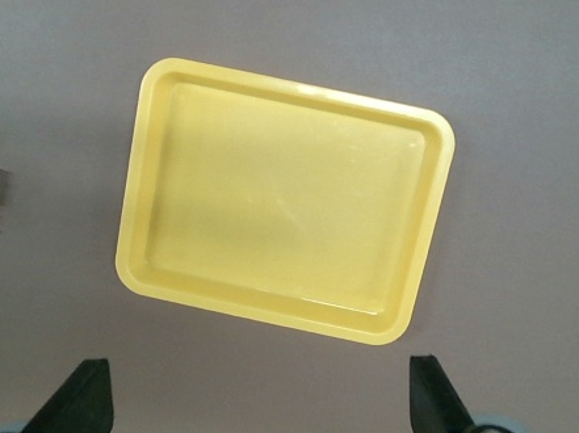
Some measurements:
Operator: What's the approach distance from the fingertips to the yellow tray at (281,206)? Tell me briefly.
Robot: The approach depth from the fingertips to the yellow tray at (281,206) is about 40.7 centimeters.
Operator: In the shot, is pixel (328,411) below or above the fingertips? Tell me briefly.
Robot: Pixel (328,411) appears below the fingertips in the shot.
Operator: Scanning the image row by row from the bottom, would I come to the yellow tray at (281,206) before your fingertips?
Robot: No.
